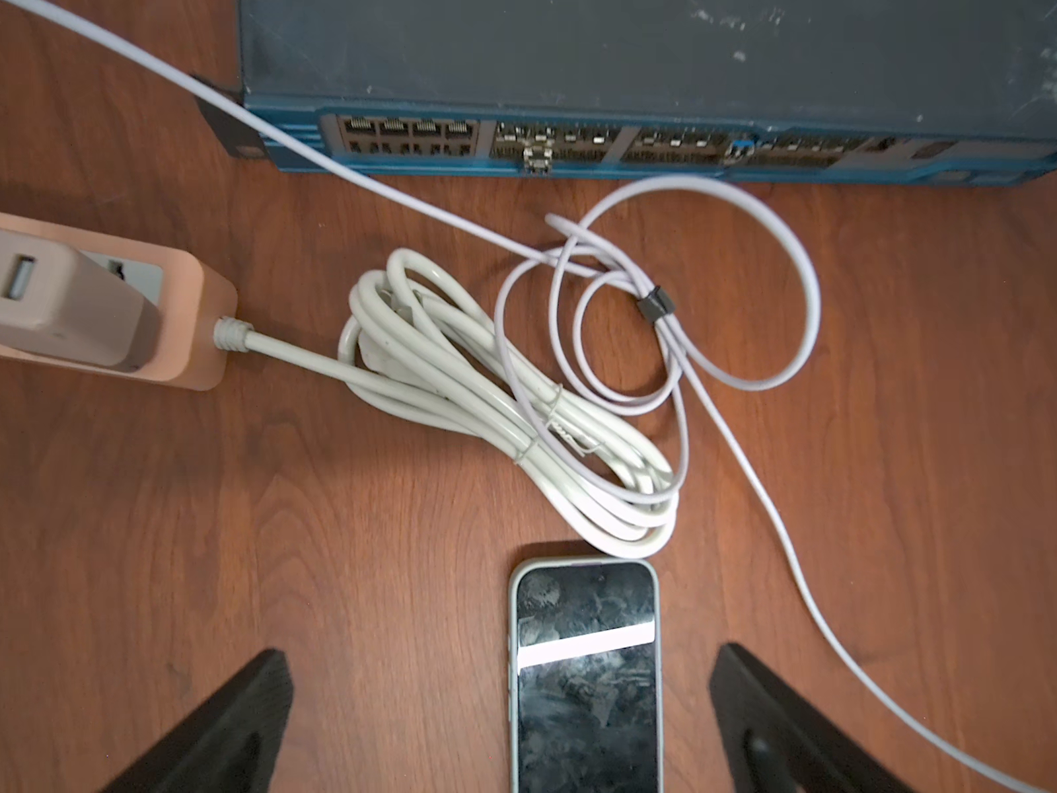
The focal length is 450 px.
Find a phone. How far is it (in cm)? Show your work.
Location: (588, 739)
Endpoints: (508, 677), (660, 674)
Size in pixels = sqrt((660 - 508)**2 + (677 - 674)**2) = 152 px
Real size ~ 7.8 cm
Depth = focal length * real size / size in pixels = 450 * 7.8 / 152 = 23.1 cm
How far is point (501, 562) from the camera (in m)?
0.220
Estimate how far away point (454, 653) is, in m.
0.213
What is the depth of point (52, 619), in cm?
18.7
